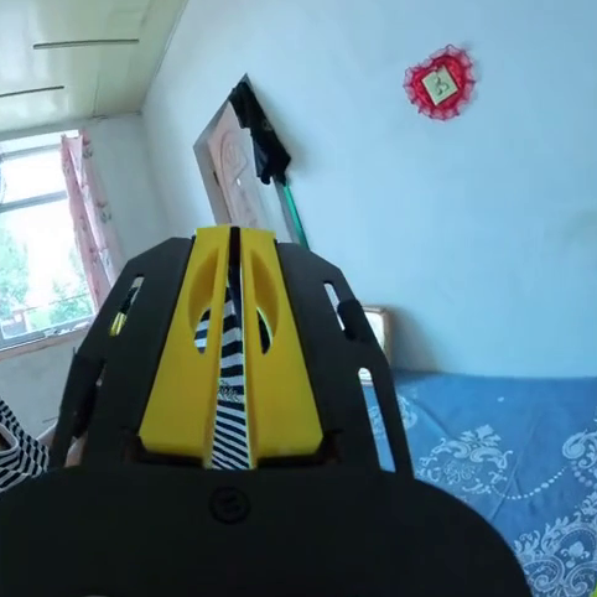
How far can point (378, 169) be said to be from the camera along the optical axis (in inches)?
68.92

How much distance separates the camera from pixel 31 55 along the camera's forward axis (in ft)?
7.15

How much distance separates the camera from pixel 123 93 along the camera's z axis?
3.66 meters

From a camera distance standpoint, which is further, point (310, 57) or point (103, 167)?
point (103, 167)

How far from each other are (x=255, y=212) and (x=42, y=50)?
9.112ft

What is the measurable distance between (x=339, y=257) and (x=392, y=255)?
412 mm

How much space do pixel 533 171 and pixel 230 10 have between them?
97.00 inches

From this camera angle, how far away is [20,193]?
3539 mm

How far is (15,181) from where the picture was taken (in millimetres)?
3493

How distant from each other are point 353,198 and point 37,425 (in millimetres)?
4328

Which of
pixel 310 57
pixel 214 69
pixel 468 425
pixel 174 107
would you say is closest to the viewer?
pixel 468 425

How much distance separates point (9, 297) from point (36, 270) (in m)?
0.53

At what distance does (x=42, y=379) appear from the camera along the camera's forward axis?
3.51m

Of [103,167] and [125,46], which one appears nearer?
[125,46]

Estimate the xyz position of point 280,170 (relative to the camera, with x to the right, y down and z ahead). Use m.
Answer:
(-0.108, -0.884, 2.303)

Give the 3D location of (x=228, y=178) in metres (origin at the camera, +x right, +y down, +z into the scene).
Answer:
(-0.655, -1.143, 3.146)

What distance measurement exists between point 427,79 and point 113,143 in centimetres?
436.6

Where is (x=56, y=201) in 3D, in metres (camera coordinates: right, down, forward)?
(-3.247, -1.235, 3.791)

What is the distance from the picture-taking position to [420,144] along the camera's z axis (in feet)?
4.95

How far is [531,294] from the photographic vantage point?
134.0cm

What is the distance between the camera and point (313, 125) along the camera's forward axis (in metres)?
1.97

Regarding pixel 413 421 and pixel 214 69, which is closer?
pixel 413 421

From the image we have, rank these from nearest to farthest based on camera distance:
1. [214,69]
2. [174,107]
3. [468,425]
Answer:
[468,425] < [214,69] < [174,107]
